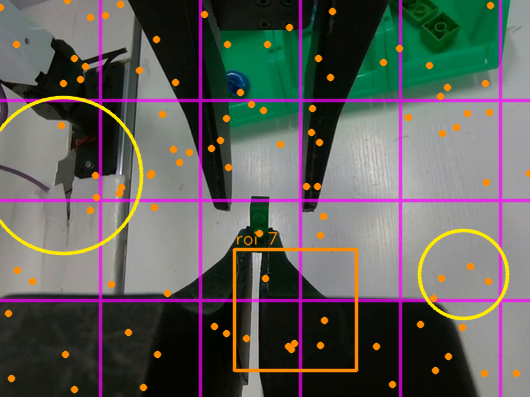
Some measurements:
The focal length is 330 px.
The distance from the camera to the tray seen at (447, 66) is 363 mm.
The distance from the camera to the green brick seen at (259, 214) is 132 mm.
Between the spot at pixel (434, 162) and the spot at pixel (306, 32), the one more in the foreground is the spot at pixel (434, 162).
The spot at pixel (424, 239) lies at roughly 356 mm from the camera.
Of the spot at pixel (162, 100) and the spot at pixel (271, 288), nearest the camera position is the spot at pixel (271, 288).
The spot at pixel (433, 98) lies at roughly 396 mm from the camera.
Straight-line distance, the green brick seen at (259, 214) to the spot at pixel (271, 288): 54 mm.
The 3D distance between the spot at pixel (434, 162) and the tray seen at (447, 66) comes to 107 mm.
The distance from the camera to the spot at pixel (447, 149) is 376 mm.
